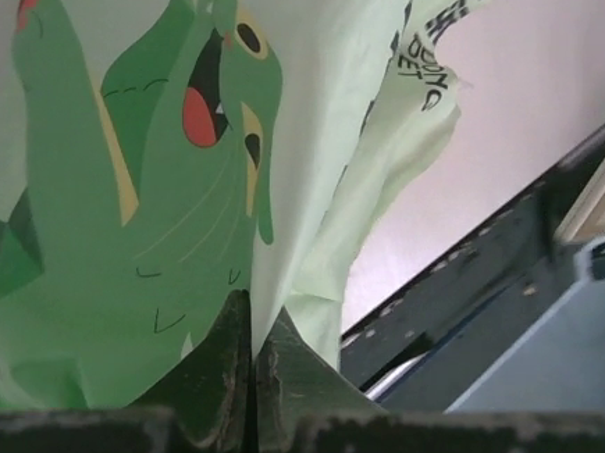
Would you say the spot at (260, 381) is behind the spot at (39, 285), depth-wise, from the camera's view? nope
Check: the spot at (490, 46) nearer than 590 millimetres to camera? yep
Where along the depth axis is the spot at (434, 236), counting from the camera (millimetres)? approx. 400 millimetres
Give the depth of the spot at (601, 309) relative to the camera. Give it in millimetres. approx. 580 millimetres
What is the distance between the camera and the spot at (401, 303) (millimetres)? approx. 394 millimetres
